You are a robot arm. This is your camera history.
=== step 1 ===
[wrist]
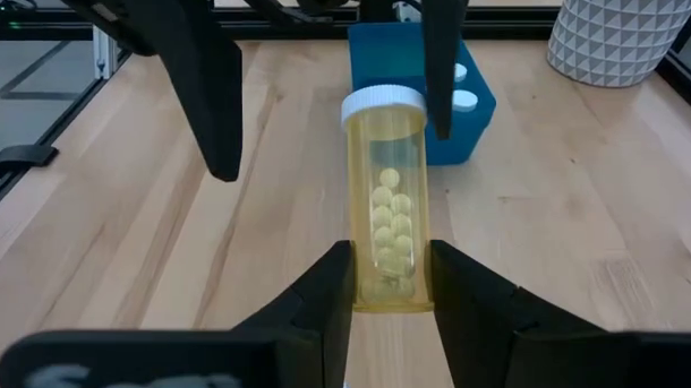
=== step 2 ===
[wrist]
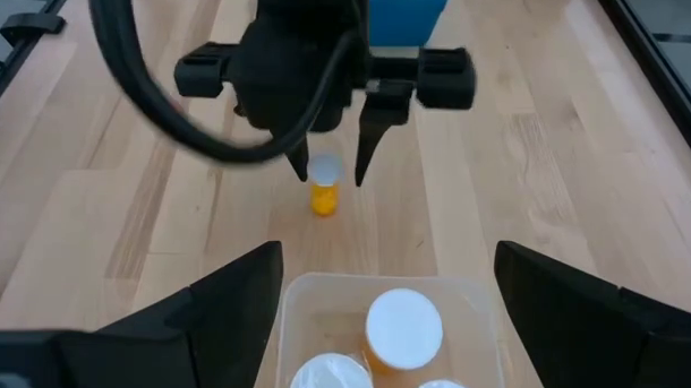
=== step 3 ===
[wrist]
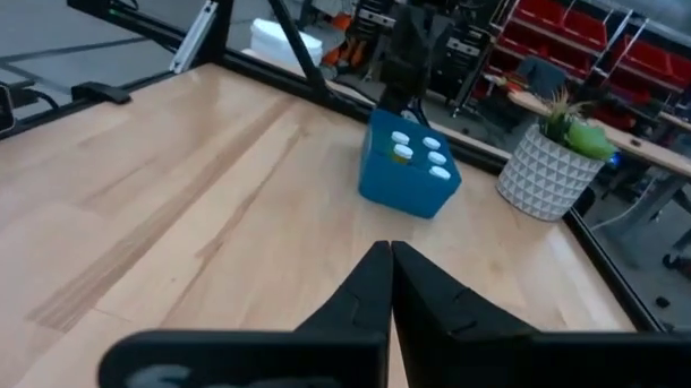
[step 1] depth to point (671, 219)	12.0 inches
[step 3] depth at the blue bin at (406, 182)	18.0 inches
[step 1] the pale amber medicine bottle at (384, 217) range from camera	3.9 inches
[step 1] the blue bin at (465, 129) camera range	12.8 inches
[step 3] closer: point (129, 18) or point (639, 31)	Point (129, 18)
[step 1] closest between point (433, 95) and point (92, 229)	Point (433, 95)
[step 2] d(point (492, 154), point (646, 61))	10.8 inches
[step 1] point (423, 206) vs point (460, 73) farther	Point (460, 73)
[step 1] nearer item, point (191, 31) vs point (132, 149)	Point (191, 31)
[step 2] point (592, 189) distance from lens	13.7 inches
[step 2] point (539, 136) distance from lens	14.9 inches
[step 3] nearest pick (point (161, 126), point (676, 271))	Point (161, 126)
